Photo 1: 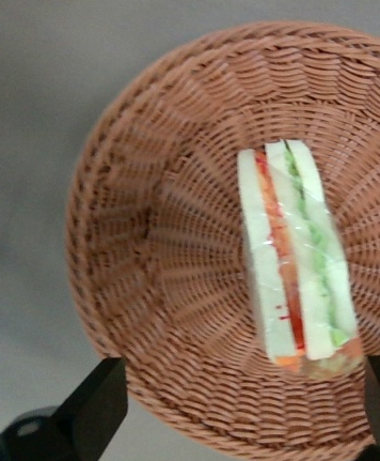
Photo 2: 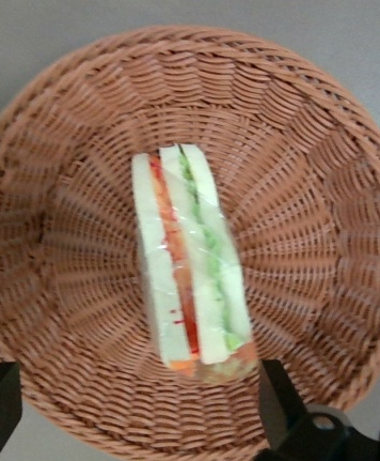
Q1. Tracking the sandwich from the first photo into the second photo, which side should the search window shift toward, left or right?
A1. left

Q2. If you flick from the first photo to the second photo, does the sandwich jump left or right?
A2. left

